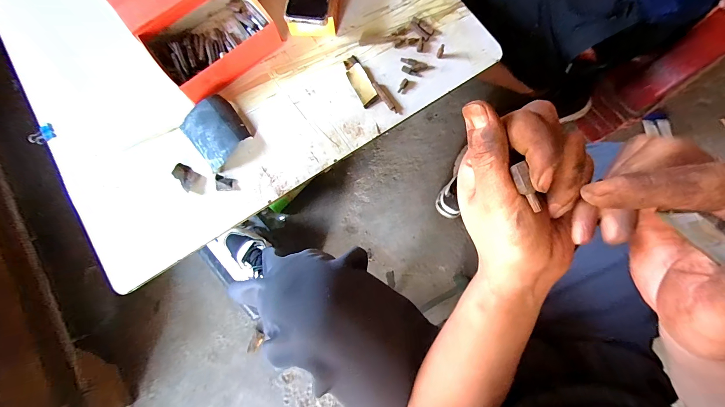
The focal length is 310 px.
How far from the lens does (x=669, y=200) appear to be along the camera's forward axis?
121 millimetres

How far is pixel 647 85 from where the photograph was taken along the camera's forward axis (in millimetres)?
758

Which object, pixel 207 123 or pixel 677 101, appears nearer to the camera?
pixel 207 123

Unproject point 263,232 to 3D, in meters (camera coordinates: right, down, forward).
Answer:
(-0.252, 0.074, 0.791)

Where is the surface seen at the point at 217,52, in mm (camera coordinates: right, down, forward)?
(-265, -276, 565)

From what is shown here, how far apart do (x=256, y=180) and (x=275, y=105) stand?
0.143 metres

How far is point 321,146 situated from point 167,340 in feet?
2.607

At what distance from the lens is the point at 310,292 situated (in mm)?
295

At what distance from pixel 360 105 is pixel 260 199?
0.792ft

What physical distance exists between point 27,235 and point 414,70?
111.1 cm

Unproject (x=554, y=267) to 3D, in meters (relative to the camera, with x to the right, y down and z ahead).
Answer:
(0.124, 0.042, 0.201)

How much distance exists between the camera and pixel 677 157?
0.138 m

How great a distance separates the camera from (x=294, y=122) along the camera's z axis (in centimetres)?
55.4

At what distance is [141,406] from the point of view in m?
0.852

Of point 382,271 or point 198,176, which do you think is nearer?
point 198,176

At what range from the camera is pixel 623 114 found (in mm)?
844

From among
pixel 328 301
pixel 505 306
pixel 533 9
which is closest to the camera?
pixel 505 306

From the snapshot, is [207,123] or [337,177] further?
[337,177]

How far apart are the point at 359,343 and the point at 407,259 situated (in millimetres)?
615

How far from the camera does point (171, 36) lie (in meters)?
0.562

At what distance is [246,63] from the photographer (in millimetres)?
573

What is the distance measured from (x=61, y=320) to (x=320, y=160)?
30.60 inches

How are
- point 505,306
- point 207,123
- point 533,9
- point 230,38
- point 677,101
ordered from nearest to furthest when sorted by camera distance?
1. point 505,306
2. point 207,123
3. point 230,38
4. point 533,9
5. point 677,101
